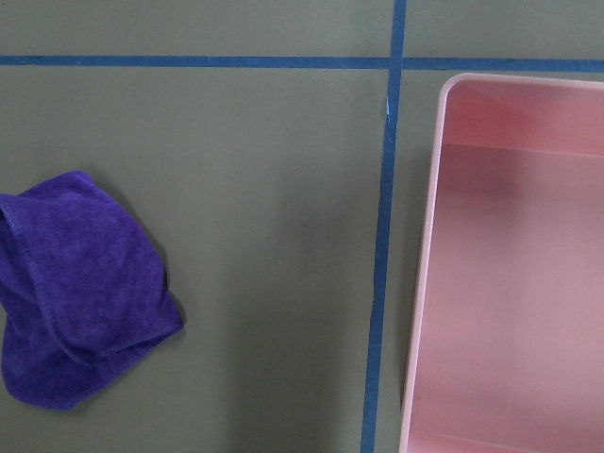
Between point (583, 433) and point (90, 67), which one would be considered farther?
point (90, 67)

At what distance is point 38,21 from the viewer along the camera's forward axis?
0.42 meters

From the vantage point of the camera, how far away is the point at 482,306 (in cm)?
32.7

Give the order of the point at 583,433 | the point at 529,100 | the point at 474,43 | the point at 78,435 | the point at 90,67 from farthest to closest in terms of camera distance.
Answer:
the point at 90,67
the point at 78,435
the point at 474,43
the point at 583,433
the point at 529,100

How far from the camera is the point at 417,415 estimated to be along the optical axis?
328mm

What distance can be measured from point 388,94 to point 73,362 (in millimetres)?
350

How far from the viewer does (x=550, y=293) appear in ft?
1.05

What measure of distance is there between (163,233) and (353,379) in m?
0.20

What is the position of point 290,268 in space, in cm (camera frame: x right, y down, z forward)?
(-1.1, 3.6, 35.7)

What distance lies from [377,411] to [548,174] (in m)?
0.22

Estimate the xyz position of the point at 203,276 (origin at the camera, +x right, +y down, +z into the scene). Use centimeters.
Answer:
(-8.4, 4.4, 36.9)

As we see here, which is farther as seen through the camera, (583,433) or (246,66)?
(246,66)

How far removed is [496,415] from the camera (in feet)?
1.05

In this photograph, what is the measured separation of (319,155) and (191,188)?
0.12 metres

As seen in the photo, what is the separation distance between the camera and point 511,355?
32.1cm

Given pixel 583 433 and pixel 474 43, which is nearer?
pixel 583 433

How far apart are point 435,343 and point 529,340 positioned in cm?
6.7

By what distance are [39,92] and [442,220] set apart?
38.5 cm

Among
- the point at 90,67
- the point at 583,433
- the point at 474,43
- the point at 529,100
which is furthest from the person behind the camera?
the point at 90,67

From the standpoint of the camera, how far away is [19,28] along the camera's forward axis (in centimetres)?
42.2

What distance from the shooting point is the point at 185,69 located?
0.39 metres

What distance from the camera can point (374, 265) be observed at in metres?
0.35

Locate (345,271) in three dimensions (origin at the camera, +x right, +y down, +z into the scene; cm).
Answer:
(3.4, 3.7, 34.9)
